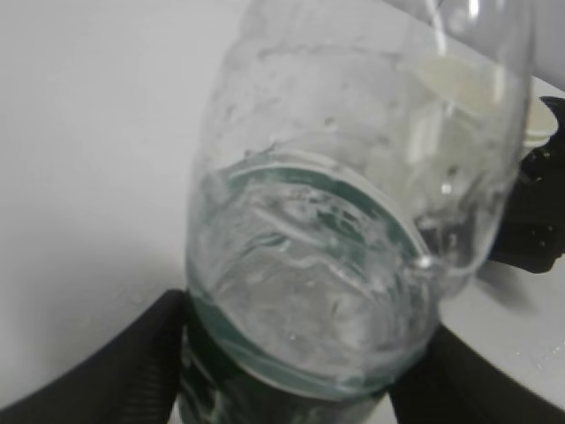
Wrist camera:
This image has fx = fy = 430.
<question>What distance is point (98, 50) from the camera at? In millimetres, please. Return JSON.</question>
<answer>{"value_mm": 301}</answer>
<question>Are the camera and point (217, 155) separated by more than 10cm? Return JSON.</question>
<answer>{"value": true}</answer>
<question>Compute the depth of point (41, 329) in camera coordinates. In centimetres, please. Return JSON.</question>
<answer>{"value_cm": 15.2}</answer>
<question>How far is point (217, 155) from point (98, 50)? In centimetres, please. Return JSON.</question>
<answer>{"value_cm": 12.7}</answer>
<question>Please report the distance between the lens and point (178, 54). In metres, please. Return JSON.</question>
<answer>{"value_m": 0.333}</answer>
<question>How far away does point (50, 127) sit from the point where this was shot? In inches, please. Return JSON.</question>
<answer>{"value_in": 9.0}</answer>
